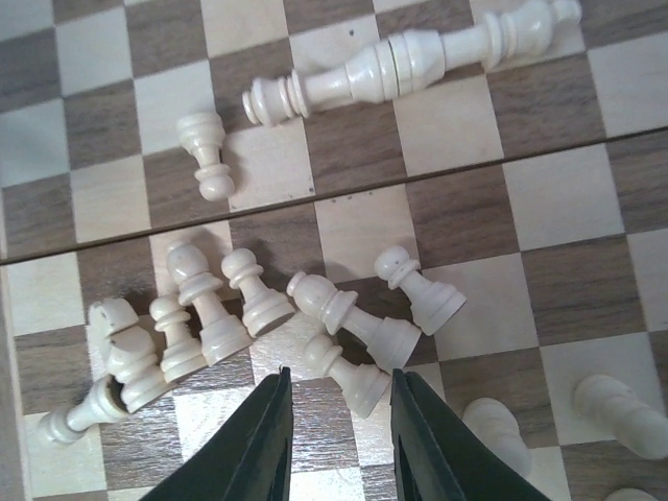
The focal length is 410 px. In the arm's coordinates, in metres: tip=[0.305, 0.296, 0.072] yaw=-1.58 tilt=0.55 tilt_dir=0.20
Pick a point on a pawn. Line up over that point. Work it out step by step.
Pawn: at (436, 302)
Spot straight below the gripper: (352, 371)
Offset right in the image ~ 0.025 m
Offset up in the image ~ 0.021 m
Image right, in the arm's axes = (cos(yaw), sin(yaw)) = (cos(-1.58), sin(-1.58)) = (-0.009, -1.000)
Image up, in the arm's axes = (-sin(yaw), cos(yaw)) = (1.000, -0.009)
Move = offset right * image right + offset up * image up = 0.025 * (-0.009, -1.000) + 0.021 * (1.000, -0.009) = (0.021, -0.025) m
New position = tip + move = (0.305, 0.296) + (0.021, -0.025) = (0.326, 0.271) m
Distance to move = sqrt(0.021**2 + (-0.025)**2) = 0.033 m
Lined up to begin with (within 0.02 m)? 0.033 >= 0.02, so no
